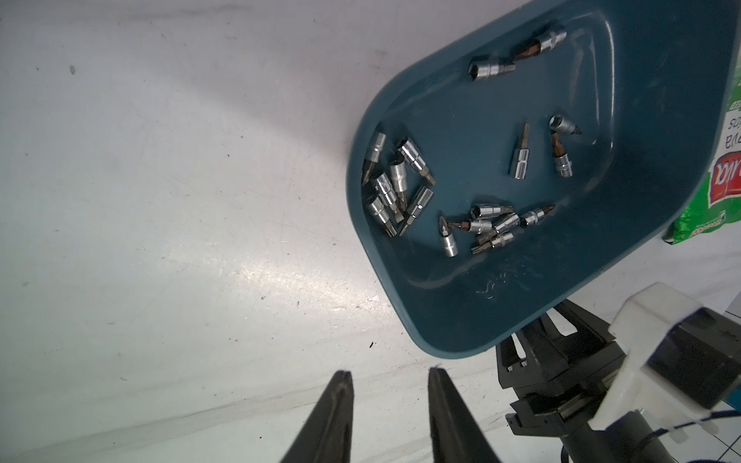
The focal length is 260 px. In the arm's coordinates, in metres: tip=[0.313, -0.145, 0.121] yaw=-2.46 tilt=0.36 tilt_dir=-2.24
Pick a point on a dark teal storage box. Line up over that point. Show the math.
Dark teal storage box: at (636, 74)
Where the gripper would land: (324, 250)
Gap right in the image ≈ 0.234 m
Gap up in the image ≈ 0.109 m
Image right, in the arm's axes = (cos(yaw), sin(yaw)) = (cos(-2.46), sin(-2.46)) = (-0.777, -0.630)
Image up, in the arm's axes = (-sin(yaw), cos(yaw)) = (0.630, -0.777)
Move = gap right * image right + gap up * image up = 0.234 * (-0.777, -0.630) + 0.109 * (0.630, -0.777) = (-0.113, -0.232) m
Goal = tip + move = (0.313, -0.145) + (-0.113, -0.232) = (0.200, -0.377) m
Distance to move = sqrt((-0.113)^2 + (-0.232)^2) = 0.258 m
Already lined up (within 0.02 m)? 0.258 >= 0.02, so no
